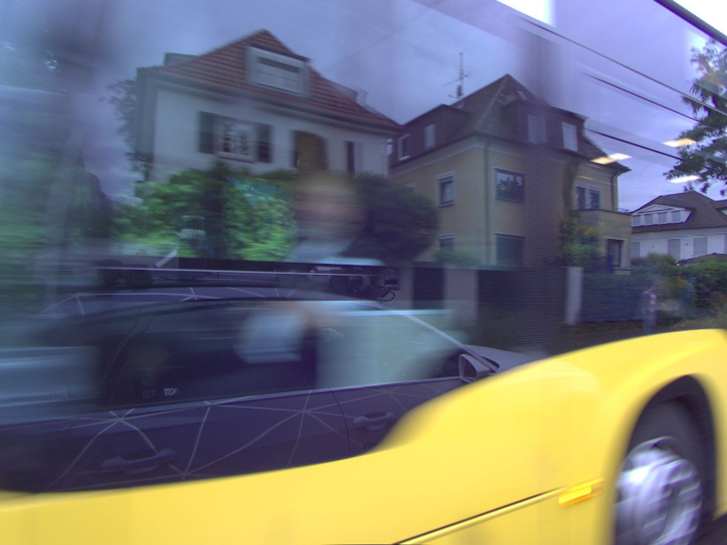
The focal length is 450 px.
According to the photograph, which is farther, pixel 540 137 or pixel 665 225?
pixel 665 225

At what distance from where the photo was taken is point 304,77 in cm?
115

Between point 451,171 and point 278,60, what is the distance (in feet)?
2.84

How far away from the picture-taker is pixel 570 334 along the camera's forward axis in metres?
2.34

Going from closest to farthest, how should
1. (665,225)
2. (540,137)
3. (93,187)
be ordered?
(540,137) → (93,187) → (665,225)

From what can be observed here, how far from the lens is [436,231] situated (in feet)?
5.81

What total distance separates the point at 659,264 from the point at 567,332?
18.0 feet

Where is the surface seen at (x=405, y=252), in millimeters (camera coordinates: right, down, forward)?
(169, -75, 1778)

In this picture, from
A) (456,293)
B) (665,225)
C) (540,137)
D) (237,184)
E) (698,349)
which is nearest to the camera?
(237,184)

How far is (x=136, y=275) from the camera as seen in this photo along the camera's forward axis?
3.89 ft

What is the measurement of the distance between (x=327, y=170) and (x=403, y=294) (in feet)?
1.70

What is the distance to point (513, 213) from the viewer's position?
146 cm

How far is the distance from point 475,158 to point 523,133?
18 centimetres

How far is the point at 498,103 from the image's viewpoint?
156 cm

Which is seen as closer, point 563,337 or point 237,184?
point 237,184

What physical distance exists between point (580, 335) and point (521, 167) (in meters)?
1.20

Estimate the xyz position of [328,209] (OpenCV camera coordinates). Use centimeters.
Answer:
(-13, -22, 165)

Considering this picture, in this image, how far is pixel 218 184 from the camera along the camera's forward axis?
104 centimetres

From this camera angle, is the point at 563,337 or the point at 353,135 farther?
the point at 563,337

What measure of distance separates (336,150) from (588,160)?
4000 millimetres

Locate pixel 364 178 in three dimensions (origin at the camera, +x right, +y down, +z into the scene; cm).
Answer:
(0, -24, 117)

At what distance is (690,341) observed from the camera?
2124mm

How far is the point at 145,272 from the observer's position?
3.60 ft
